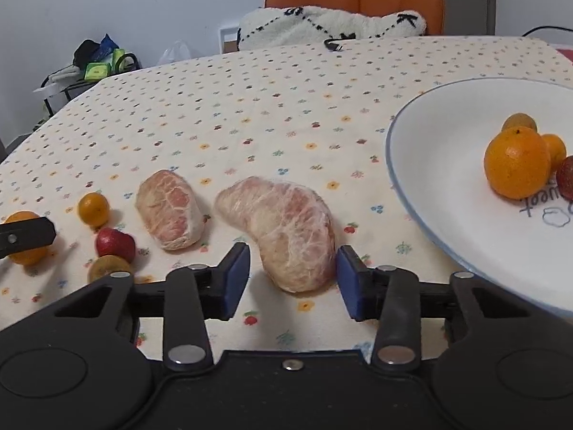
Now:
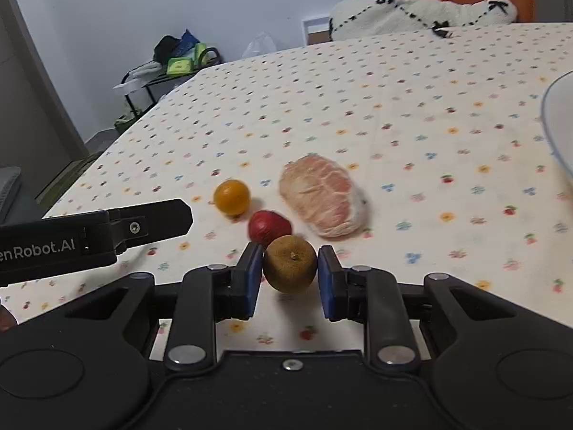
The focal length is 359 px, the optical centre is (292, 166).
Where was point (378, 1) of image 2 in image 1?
[287, 12]
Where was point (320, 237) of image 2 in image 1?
[162, 250]
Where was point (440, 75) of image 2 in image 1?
[317, 89]
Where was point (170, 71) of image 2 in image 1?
[88, 76]
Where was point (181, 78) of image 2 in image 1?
[93, 84]
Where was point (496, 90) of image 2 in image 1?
[368, 104]
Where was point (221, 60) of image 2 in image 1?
[137, 66]
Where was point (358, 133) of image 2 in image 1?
[220, 148]
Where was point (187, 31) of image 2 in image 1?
[107, 36]
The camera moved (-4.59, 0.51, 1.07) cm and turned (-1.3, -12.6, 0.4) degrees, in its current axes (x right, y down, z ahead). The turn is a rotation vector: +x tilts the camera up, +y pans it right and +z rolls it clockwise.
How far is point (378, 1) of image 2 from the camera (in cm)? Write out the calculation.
In image 1: (287, 12)
Lens distortion: too large to triangulate
Depth by eye ~ 76.6 cm
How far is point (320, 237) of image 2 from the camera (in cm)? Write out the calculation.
In image 1: (162, 250)
Lens distortion: too large to triangulate
Depth by eye ~ 19.6 cm
